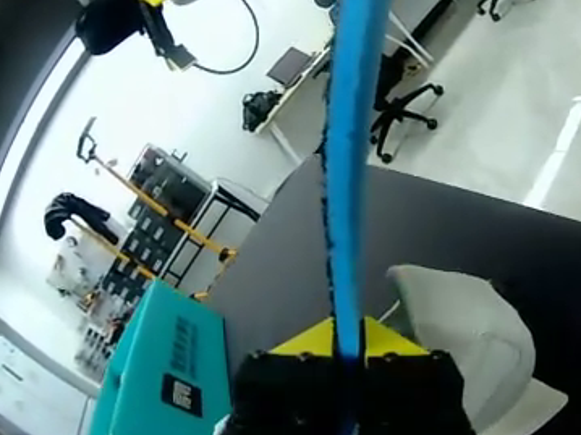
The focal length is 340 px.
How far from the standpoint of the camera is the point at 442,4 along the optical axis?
3038 mm

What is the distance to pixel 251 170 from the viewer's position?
3.191 meters

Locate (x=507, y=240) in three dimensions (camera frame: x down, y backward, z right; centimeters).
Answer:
(2.0, -22.5, 16.6)

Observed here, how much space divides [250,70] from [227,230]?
1526 mm

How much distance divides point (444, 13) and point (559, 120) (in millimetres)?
2859

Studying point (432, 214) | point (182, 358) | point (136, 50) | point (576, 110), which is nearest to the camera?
point (432, 214)

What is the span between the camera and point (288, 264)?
548mm

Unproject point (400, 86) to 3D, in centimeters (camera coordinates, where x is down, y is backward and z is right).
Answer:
(-119.9, -283.2, 98.0)

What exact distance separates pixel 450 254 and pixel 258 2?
325.2cm

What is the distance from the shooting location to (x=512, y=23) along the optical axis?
1.802 metres

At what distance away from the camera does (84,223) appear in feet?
7.926

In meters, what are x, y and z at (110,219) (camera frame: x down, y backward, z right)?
(0.031, -2.557, -1.501)

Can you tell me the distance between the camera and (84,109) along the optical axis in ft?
8.987

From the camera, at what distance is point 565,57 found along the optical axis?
1.196m

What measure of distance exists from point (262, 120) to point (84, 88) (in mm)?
1841

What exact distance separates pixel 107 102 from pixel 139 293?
69.93 inches

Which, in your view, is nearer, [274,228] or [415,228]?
[415,228]

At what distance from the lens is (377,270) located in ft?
1.138

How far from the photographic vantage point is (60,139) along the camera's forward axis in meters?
2.762

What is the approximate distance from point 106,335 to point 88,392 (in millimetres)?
697

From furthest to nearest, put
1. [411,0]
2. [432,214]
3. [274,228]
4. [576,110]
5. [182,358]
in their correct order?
[411,0]
[576,110]
[274,228]
[182,358]
[432,214]

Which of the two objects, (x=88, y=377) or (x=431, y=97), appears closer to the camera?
(x=431, y=97)

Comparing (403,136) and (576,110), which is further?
(403,136)
